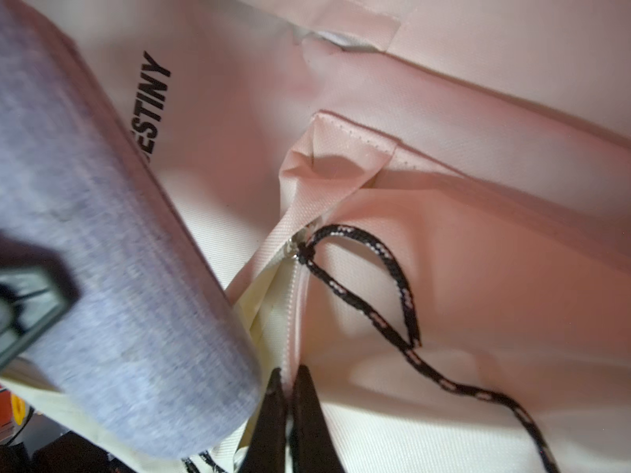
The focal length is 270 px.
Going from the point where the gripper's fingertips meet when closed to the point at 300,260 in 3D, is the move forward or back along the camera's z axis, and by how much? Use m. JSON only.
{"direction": "forward", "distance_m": 0.020}

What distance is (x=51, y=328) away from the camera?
6.8cm

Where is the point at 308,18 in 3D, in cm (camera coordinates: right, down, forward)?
(-0.4, -9.4, 12.0)

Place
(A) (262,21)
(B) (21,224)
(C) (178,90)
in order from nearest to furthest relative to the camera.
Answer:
(B) (21,224) → (A) (262,21) → (C) (178,90)

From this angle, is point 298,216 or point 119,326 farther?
point 298,216

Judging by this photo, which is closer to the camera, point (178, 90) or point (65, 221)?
point (65, 221)

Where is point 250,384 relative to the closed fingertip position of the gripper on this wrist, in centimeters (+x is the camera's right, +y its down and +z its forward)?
(-1.4, 0.3, 0.2)

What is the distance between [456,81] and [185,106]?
0.15 metres

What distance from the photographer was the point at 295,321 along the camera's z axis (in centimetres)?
10.3

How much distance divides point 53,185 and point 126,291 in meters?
0.03

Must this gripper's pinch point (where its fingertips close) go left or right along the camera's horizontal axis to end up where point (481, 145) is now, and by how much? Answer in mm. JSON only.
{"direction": "right", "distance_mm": 73}

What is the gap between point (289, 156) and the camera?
0.408ft

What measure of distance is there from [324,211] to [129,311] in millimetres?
74

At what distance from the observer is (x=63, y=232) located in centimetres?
6.1

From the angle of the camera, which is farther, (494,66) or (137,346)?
(494,66)

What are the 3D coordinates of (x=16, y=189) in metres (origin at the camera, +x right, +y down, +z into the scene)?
(-0.069, -0.010, 0.054)

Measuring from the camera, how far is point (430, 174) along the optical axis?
0.368ft

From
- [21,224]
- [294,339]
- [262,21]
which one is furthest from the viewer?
[262,21]

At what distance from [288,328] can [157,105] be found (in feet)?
0.52

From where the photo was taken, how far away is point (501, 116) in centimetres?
10.4

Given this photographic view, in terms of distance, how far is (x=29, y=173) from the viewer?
5.4cm

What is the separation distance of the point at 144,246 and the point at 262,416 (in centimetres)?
5.4

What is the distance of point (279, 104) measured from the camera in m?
0.14

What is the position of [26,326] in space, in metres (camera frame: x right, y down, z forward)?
(-0.075, 0.022, 0.062)

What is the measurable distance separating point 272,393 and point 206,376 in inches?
1.00

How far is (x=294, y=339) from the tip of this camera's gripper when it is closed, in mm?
13

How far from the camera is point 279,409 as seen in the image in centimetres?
7.2
